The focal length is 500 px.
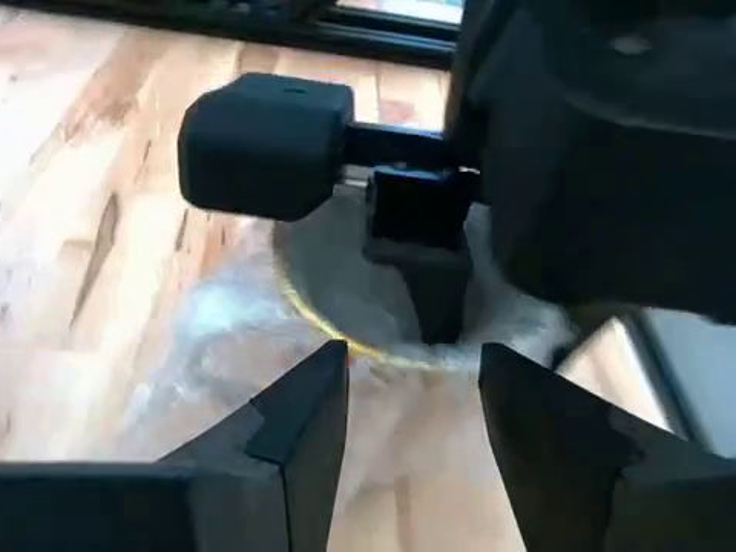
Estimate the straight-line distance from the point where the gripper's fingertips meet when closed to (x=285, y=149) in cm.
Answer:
7.4

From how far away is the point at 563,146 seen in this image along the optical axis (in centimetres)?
8.3

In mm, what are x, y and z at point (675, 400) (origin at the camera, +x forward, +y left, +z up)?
(257, -162, -66)

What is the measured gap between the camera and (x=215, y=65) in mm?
412

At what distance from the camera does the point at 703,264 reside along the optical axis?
0.298ft

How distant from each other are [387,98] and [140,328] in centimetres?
28.4

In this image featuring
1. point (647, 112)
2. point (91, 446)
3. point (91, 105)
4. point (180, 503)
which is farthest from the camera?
point (91, 105)

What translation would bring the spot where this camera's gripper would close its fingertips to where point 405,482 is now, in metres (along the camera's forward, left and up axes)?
(0.099, -0.004, -0.067)

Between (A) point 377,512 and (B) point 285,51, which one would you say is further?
(B) point 285,51

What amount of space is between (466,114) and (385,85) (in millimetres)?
321

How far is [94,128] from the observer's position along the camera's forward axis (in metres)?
0.33

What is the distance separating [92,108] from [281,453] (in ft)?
1.20

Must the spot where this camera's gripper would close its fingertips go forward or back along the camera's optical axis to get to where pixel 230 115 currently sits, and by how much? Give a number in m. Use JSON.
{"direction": "forward", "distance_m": 0.036}

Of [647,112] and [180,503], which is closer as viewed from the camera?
[180,503]

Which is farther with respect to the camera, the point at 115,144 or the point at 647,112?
the point at 115,144

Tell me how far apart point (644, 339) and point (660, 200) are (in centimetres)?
23.4

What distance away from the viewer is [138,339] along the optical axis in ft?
0.76

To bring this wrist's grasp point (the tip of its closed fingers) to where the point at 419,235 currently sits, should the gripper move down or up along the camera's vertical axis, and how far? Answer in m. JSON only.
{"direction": "up", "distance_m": 0.033}

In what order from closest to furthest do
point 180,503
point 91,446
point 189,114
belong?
point 180,503
point 189,114
point 91,446

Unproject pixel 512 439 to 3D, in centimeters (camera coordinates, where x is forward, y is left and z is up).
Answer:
(8.7, -2.6, -2.9)

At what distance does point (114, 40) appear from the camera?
412 mm

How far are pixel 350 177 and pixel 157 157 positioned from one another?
0.21 metres

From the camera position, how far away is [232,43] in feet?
1.45

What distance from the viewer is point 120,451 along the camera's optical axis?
0.643 feet

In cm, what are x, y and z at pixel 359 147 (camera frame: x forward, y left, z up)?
(16.1, 0.3, 4.1)

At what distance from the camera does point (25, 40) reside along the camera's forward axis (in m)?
0.39

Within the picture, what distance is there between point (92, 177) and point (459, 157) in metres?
0.24
